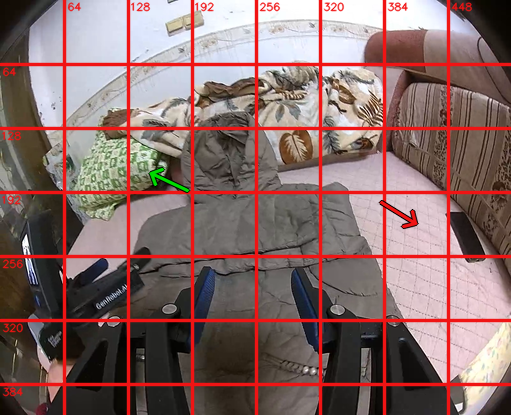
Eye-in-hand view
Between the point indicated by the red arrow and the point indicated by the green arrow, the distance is 76.1 centimeters.
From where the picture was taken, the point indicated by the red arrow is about 34.0 centimeters away.
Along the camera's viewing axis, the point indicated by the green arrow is 57.0 centimeters out.
